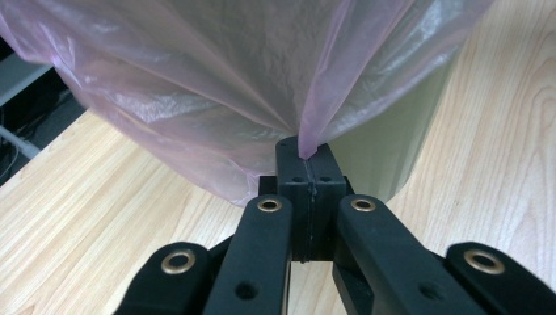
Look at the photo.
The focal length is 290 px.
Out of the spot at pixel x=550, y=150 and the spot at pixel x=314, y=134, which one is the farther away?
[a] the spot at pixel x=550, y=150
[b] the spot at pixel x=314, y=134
[a] the spot at pixel x=550, y=150
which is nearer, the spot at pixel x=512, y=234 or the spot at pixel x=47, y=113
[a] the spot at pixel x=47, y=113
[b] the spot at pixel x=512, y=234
[b] the spot at pixel x=512, y=234
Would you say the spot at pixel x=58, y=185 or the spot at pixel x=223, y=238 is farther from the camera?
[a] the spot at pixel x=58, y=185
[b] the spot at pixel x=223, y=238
[a] the spot at pixel x=58, y=185
